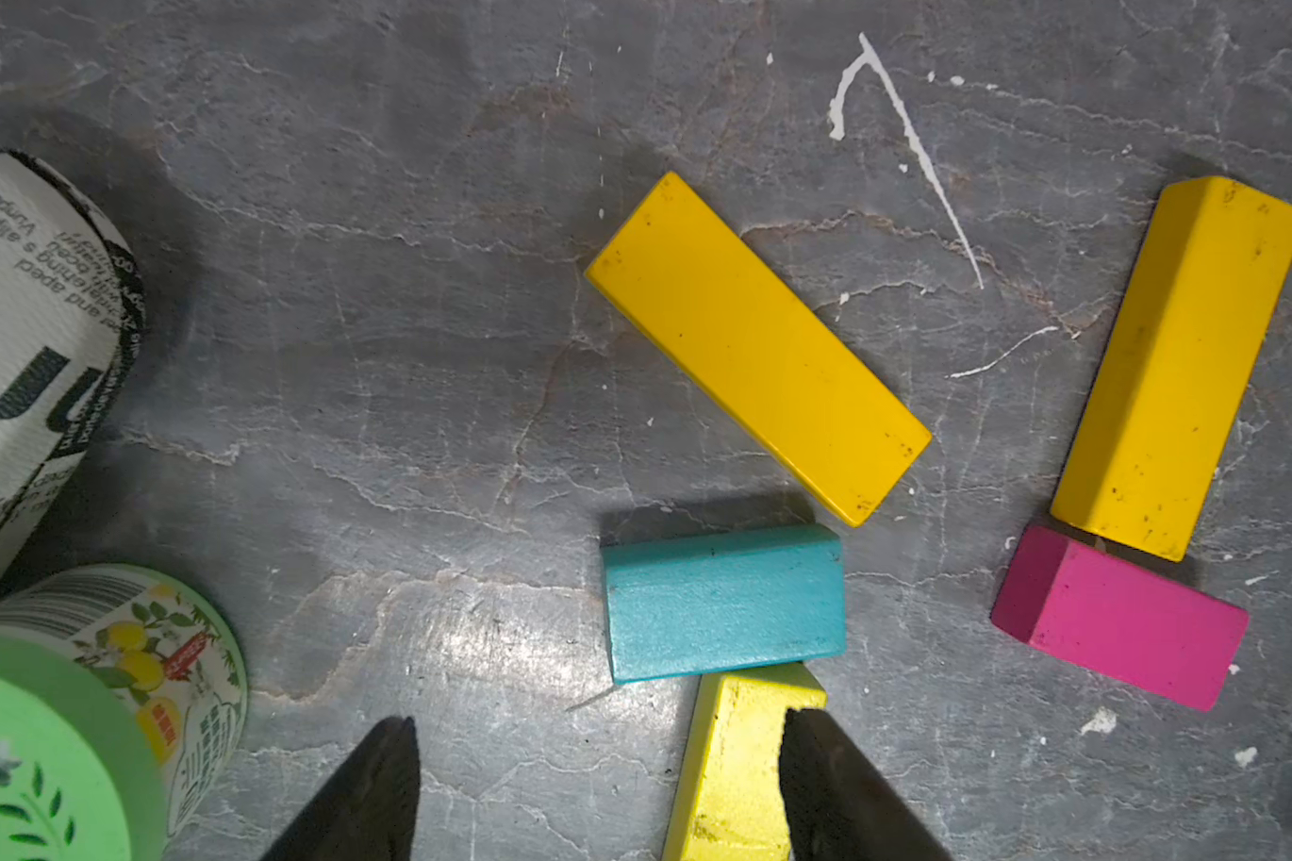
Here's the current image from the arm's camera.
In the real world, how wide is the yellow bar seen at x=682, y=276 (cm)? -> 3.1 centimetres
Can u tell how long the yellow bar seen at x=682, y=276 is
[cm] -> 9.1 centimetres
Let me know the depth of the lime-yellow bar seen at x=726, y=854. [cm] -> 16.5 centimetres
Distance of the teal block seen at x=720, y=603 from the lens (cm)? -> 15.9 centimetres
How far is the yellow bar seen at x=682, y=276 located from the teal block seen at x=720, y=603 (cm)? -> 7.6 centimetres
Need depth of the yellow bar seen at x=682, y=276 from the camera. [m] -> 0.151 metres
